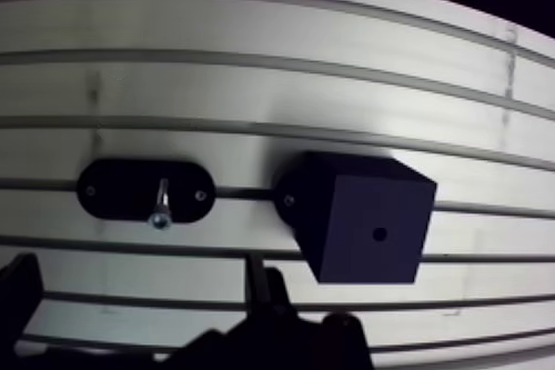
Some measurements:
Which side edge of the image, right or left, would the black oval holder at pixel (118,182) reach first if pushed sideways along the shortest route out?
left
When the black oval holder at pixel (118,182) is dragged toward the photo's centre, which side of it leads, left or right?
right
